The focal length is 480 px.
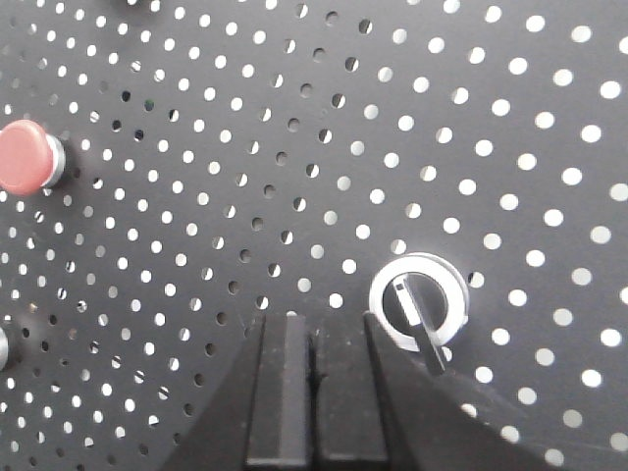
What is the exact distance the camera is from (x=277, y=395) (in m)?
0.08

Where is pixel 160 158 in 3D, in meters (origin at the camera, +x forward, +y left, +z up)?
(0.253, 0.079, 0.032)

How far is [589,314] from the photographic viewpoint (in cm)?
18.4

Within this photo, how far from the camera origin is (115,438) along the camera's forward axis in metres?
0.26

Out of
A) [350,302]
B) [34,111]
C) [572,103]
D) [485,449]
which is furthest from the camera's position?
[34,111]

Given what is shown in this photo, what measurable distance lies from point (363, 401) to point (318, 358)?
0.057ft

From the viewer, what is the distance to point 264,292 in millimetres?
231

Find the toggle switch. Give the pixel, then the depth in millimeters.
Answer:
[419,303], 195 millimeters

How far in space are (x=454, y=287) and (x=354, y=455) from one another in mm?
134

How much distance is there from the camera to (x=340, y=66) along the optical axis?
0.22 m

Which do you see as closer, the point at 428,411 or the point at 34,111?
the point at 428,411

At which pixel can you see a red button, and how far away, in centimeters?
(26, 157), 26.3 centimeters

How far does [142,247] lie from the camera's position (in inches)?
10.08

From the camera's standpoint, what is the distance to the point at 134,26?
10.33 inches

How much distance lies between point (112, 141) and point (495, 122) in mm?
195

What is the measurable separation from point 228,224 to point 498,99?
0.13 m

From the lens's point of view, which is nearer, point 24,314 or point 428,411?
point 428,411

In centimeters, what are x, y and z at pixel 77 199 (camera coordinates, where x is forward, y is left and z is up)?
(27.4, 13.2, 1.2)

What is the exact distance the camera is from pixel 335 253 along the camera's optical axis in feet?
0.72
